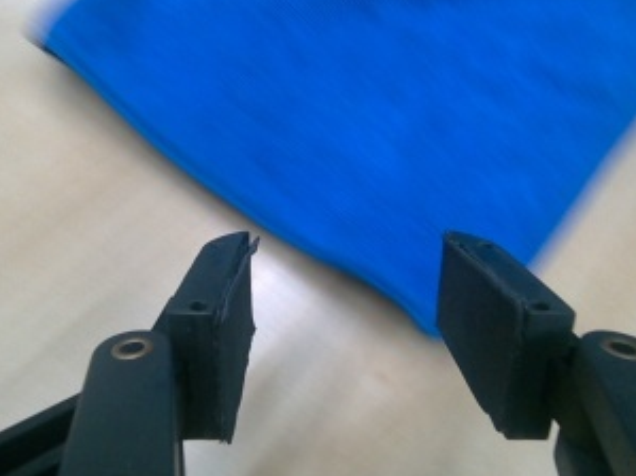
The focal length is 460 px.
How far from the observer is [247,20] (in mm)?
203

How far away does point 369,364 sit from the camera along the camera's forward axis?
0.485ft

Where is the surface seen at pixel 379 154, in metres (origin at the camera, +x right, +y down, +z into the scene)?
(0.024, -0.033, 0.185)

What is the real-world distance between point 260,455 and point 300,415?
16mm

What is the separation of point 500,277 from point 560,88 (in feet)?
0.56

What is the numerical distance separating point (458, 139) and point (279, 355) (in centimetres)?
11.6

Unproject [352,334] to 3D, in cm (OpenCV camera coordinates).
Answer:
(1.1, 3.2, 15.2)

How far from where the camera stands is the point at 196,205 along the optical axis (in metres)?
0.17

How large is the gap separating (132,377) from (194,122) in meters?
0.14

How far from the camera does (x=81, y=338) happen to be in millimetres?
142

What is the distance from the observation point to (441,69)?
0.686 ft

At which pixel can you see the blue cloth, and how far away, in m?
(358, 115), 0.192 m

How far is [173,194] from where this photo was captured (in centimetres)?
17.0

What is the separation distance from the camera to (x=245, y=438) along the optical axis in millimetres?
134

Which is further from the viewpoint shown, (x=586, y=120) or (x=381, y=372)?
(x=586, y=120)

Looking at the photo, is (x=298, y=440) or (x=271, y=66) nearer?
(x=298, y=440)

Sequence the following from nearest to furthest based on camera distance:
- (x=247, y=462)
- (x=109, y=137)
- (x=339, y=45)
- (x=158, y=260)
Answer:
(x=247, y=462)
(x=158, y=260)
(x=109, y=137)
(x=339, y=45)

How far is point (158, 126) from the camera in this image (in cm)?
17.7
